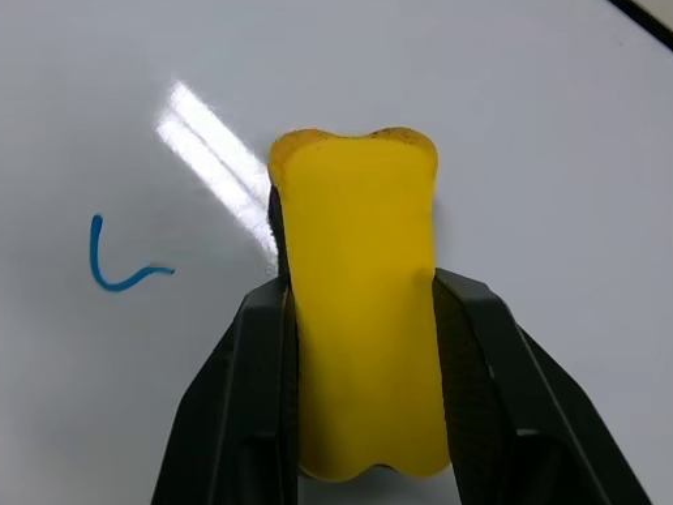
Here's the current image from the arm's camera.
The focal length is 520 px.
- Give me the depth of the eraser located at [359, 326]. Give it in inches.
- About 3.6 in.
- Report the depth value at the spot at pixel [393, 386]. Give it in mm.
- About 92 mm.
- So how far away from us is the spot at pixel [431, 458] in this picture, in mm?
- About 95 mm.
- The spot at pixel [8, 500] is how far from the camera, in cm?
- About 10.4 cm.
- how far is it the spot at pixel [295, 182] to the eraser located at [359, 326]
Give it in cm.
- About 3.1 cm.
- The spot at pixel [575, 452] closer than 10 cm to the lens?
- Yes.
